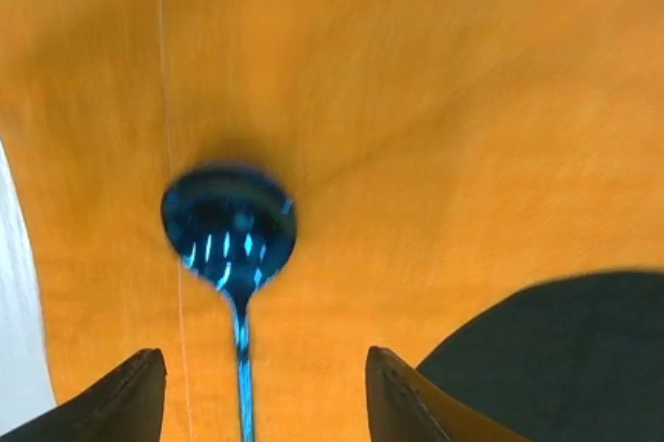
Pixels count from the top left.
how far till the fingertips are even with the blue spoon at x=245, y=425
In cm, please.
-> 2.4 cm
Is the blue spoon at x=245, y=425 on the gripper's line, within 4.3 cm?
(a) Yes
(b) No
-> b
